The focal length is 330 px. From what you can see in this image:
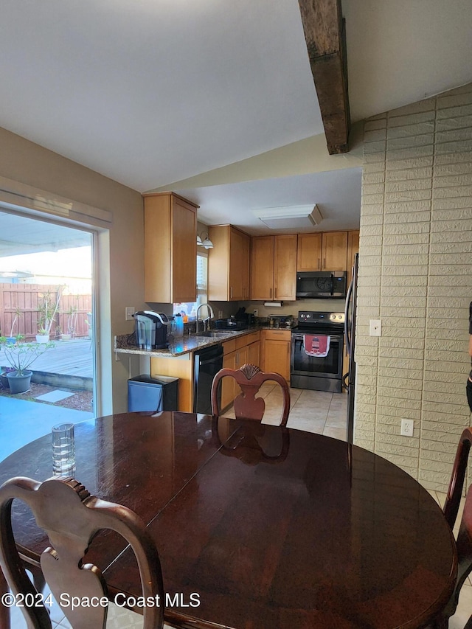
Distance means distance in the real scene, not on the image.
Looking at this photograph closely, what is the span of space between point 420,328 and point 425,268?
0.41m

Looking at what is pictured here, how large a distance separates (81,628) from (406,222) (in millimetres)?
2546

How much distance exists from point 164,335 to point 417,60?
2.61 meters

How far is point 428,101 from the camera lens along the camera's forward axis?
2193mm

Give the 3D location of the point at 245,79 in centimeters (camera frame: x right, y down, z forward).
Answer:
(6, -131, 180)

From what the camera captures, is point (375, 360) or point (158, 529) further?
point (375, 360)

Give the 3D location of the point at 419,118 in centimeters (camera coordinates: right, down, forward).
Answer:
(125, -134, 221)

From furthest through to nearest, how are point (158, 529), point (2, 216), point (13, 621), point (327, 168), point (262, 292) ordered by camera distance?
1. point (262, 292)
2. point (327, 168)
3. point (2, 216)
4. point (13, 621)
5. point (158, 529)

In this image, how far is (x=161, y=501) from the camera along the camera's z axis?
1.01 meters

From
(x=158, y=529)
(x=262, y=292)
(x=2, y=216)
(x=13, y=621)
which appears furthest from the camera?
(x=262, y=292)

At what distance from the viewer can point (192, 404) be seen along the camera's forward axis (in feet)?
10.00

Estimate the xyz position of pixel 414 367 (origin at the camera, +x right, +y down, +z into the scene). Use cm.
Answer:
(126, 38, 230)

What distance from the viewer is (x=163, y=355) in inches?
110

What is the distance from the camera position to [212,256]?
4.64 metres

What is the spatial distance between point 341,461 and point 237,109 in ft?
6.84

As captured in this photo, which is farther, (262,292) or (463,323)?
(262,292)

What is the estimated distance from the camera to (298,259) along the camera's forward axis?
16.8 feet

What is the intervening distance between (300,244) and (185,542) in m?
4.72

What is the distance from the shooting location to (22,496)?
62 cm

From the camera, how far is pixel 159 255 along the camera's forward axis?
3.19 m

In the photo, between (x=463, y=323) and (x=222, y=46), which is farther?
(x=463, y=323)

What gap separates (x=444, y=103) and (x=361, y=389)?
203 cm

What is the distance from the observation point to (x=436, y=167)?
218cm
